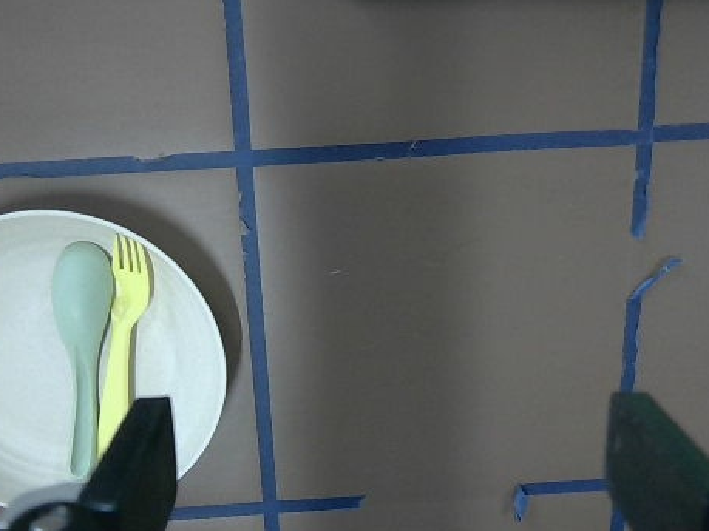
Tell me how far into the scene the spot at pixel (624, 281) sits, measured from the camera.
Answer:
458mm
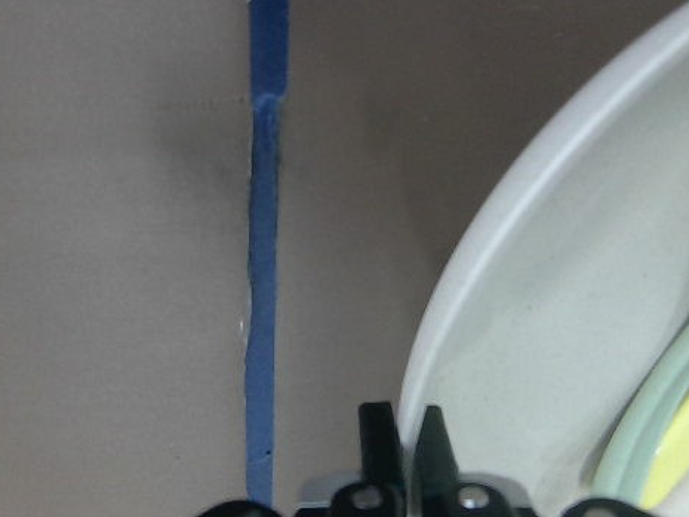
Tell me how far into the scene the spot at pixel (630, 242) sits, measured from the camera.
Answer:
155mm
